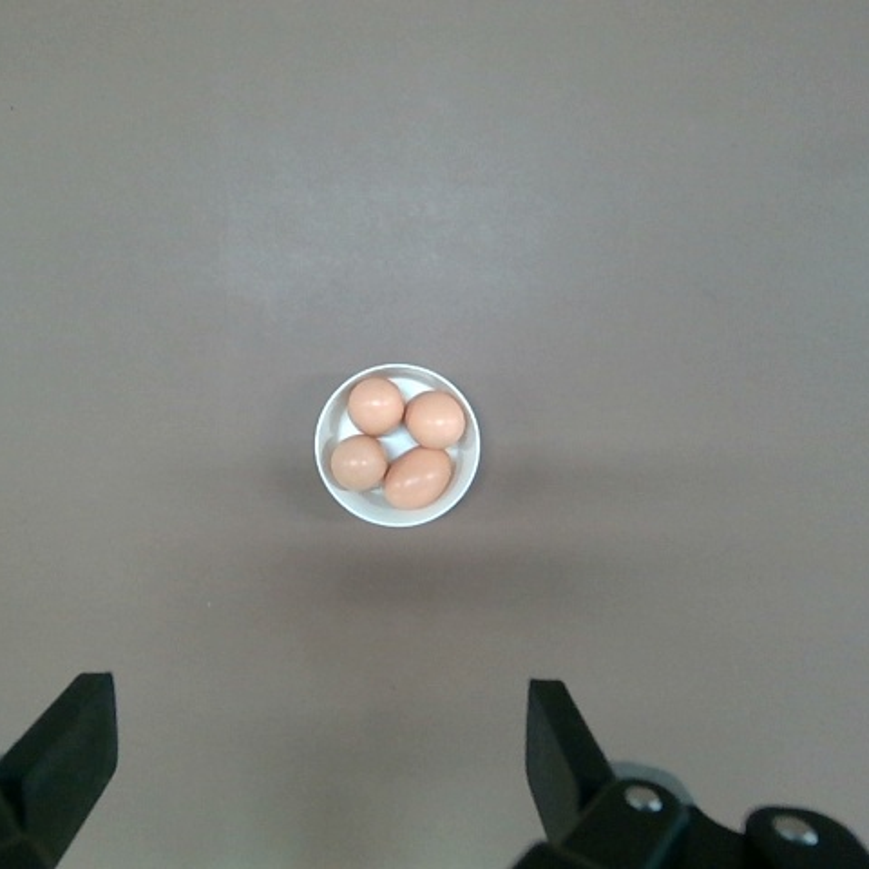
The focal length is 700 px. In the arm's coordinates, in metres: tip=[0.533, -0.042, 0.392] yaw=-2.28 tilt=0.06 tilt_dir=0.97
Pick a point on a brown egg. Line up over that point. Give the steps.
Brown egg: at (419, 475)
Where the gripper would land: (384, 460)
Gap right in the image ≈ 0.025 m
Gap up in the image ≈ -0.010 m
Image right, in the arm's axes = (cos(yaw), sin(yaw)) = (cos(-2.28), sin(-2.28)) = (-0.651, -0.759)
Image up, in the arm's axes = (-sin(yaw), cos(yaw)) = (0.759, -0.651)
Move = gap right × image right + gap up × image up = 0.025 × (-0.651, -0.759) + (-0.010) × (0.759, -0.651) = (-0.024, -0.012) m
New position = tip + move = (0.533, -0.042) + (-0.024, -0.012) = (0.509, -0.054) m
Distance to move = √((-0.024)² + (-0.012)²) = 0.027 m
Lined up already (within 0.02 m)? 0.027 ≥ 0.02, so no
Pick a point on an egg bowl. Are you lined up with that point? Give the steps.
Egg bowl: at (411, 379)
Where the gripper would land: (384, 460)
Gap right in the image ≈ 0.020 m
Gap up in the image ≈ 0.058 m
Image right, in the arm's axes = (cos(yaw), sin(yaw)) = (cos(-2.28), sin(-2.28)) = (-0.651, -0.759)
Image up, in the arm's axes = (-sin(yaw), cos(yaw)) = (0.759, -0.651)
Move = gap right × image right + gap up × image up = 0.020 × (-0.651, -0.759) + 0.058 × (0.759, -0.651) = (0.031, -0.053) m
New position = tip + move = (0.533, -0.042) + (0.031, -0.053) = (0.564, -0.095) m
Distance to move = √(0.031² + (-0.053)²) = 0.061 m
Lined up (within 0.02 m)? 0.061 ≥ 0.02, so no
